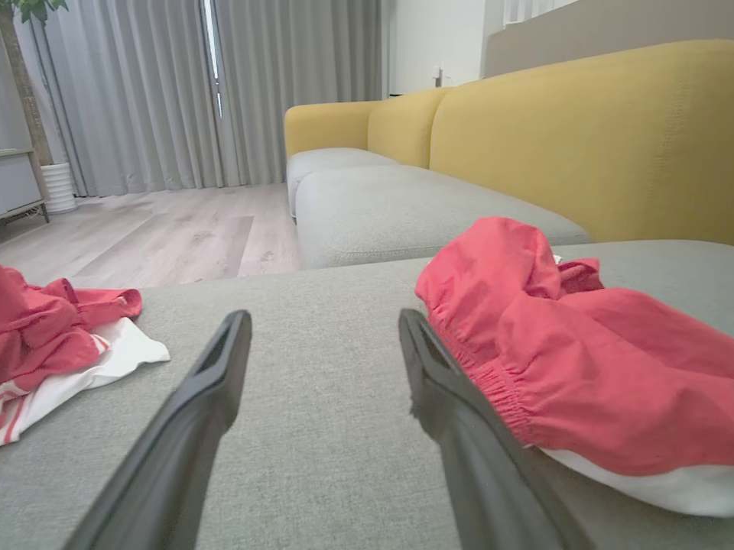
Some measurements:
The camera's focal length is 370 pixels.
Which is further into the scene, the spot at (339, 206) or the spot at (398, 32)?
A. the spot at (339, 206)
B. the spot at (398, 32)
B. the spot at (398, 32)
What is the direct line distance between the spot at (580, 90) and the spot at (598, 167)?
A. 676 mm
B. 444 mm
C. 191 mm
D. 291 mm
C. 191 mm
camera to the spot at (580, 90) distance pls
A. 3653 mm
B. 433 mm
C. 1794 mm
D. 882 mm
D. 882 mm
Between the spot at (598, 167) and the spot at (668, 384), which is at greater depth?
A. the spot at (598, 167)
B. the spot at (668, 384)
A. the spot at (598, 167)
